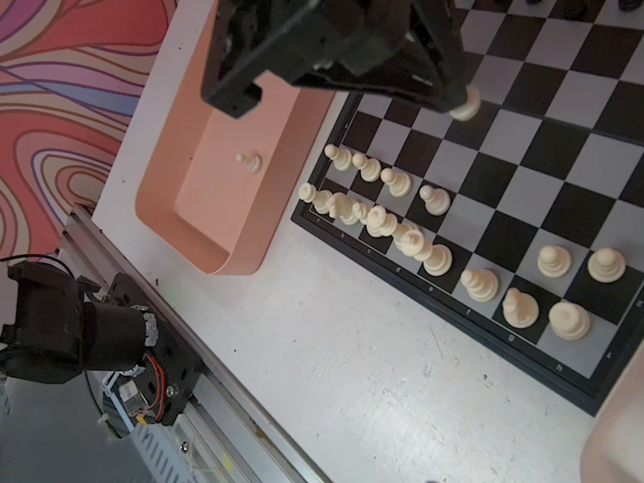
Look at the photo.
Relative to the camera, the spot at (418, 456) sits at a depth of 24.8cm.
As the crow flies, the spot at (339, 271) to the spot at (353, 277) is 1.5cm.
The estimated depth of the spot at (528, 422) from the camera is 21.4cm.
